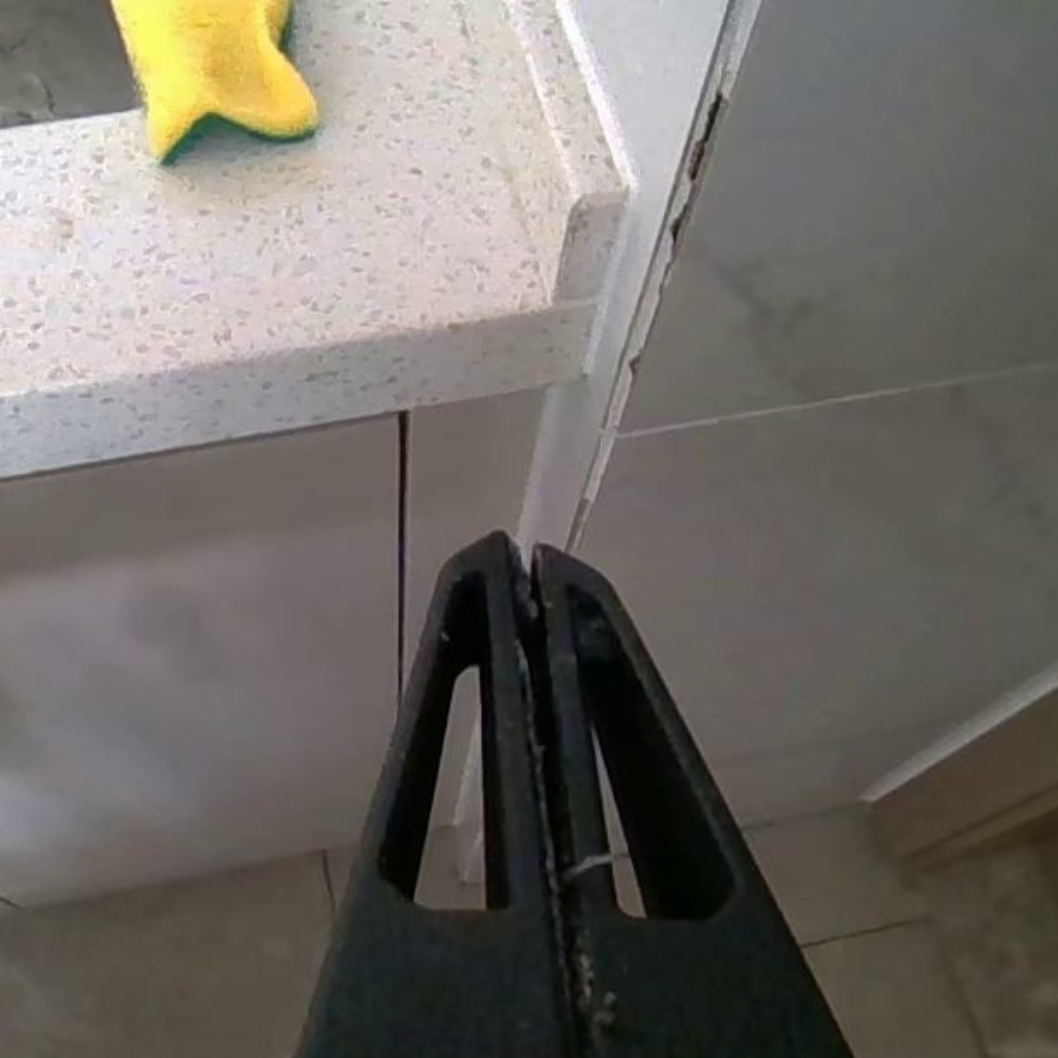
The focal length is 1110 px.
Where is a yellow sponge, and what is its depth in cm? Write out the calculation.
Position in the image: (211, 66)
Edge pixels: (136, 81), (284, 55)
Size in the image = √((284 − 136)² + (81 − 55)²) = 150 px
Actual size ≈ 4.4 cm
Distance from the camera = focal length × actual size ÷ size in the image = 1110 × 4.4 ÷ 150 = 32.6 cm
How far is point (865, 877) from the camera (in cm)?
120.9
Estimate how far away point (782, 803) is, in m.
1.16
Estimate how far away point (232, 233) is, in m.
0.31
